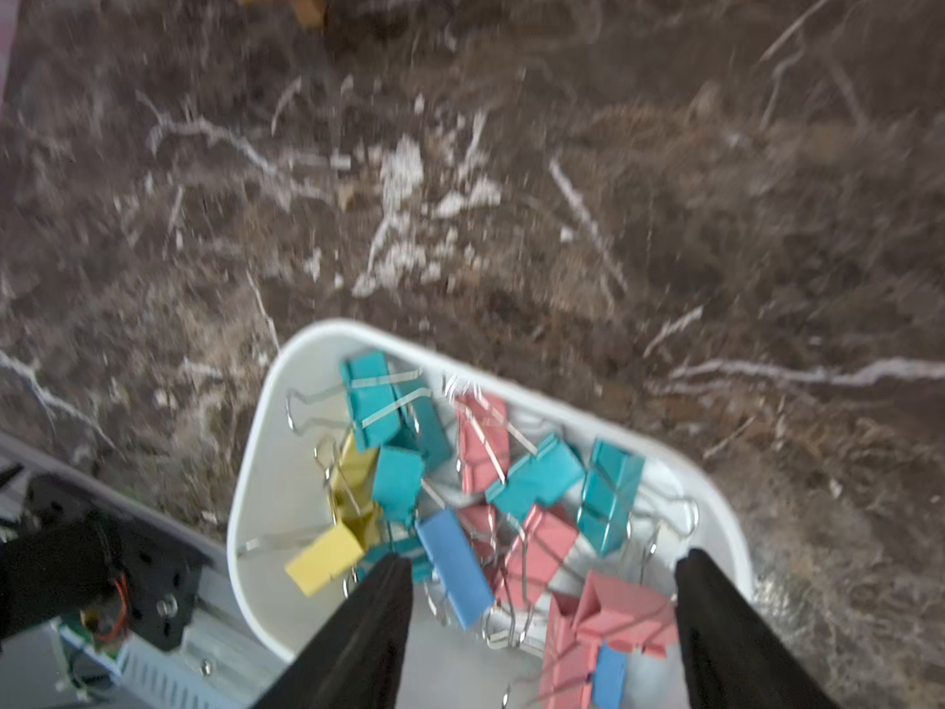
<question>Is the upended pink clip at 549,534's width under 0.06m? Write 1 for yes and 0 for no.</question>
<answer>1</answer>
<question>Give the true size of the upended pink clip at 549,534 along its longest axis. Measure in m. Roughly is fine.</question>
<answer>0.05</answer>
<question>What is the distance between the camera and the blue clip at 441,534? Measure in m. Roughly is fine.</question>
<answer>0.22</answer>
